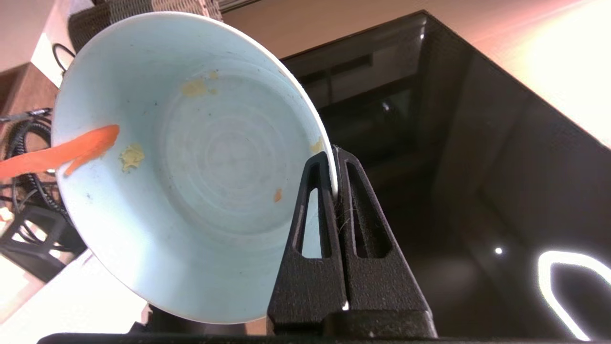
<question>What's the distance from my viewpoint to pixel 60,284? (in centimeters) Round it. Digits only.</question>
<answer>47</answer>
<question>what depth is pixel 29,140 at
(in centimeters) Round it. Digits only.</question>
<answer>58</answer>
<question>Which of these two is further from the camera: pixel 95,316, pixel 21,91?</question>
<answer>pixel 21,91</answer>
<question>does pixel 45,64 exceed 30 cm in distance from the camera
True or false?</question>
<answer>true</answer>
